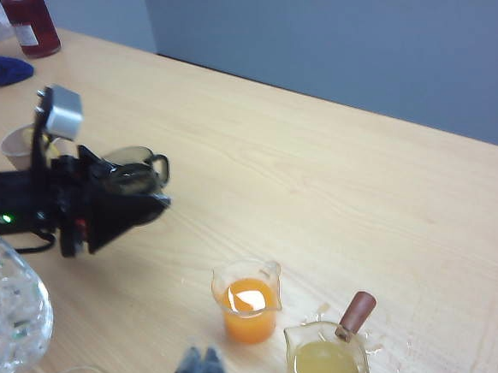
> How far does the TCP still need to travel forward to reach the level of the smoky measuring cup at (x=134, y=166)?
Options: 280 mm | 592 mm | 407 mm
280 mm
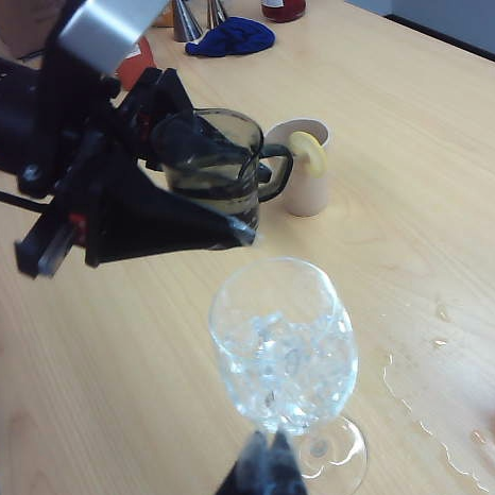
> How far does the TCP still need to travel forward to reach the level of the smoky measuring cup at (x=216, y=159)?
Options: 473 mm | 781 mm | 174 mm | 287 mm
174 mm
